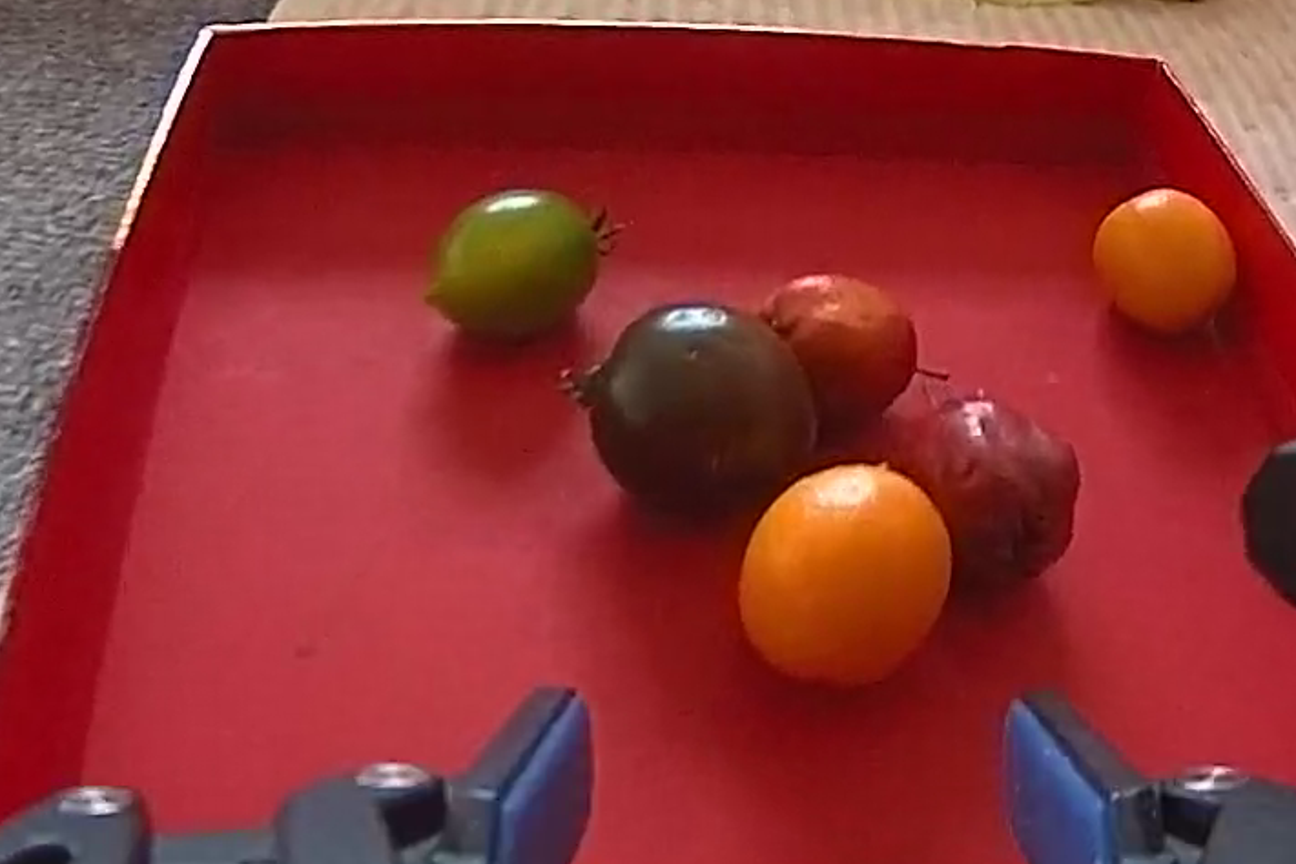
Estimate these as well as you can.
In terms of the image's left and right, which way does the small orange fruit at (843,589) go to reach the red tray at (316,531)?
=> Left.
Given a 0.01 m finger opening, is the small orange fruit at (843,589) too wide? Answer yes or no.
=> Yes.
